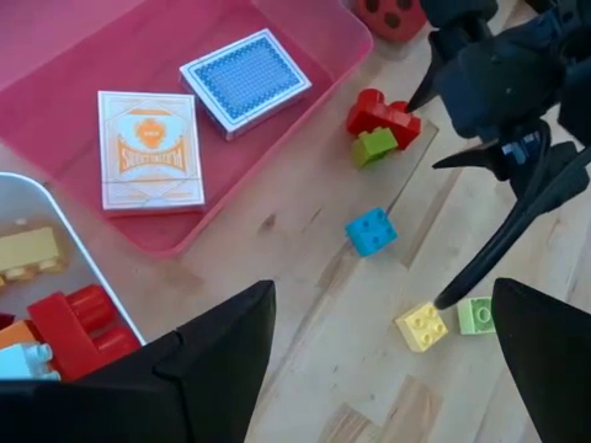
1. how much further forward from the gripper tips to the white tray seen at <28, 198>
12.1cm.
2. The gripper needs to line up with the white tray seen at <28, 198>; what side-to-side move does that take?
19.6cm left.
